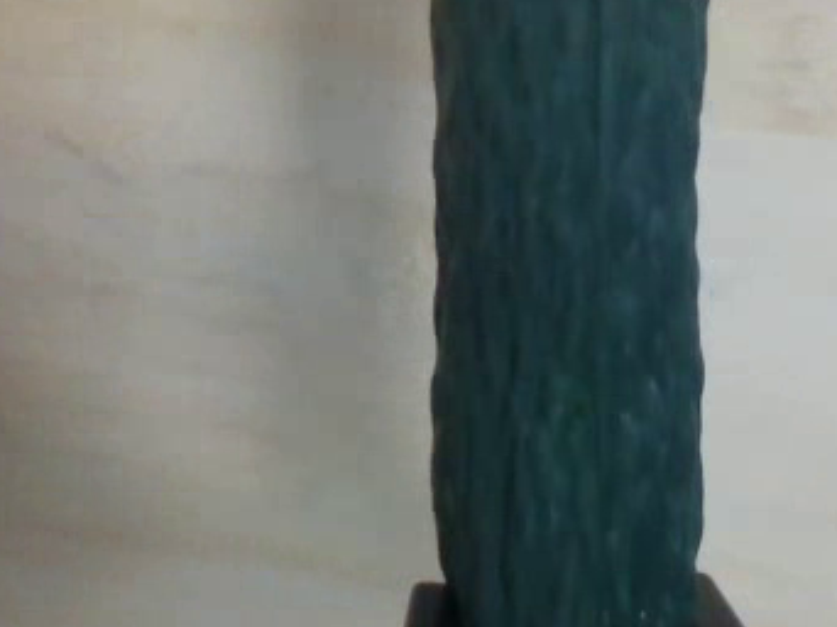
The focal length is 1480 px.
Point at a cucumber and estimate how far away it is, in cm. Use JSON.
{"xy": [564, 346], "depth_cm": 16.9}
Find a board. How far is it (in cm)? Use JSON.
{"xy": [28, 397], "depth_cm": 28.6}
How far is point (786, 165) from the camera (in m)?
0.30
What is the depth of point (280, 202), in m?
0.29
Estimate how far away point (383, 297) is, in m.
0.29
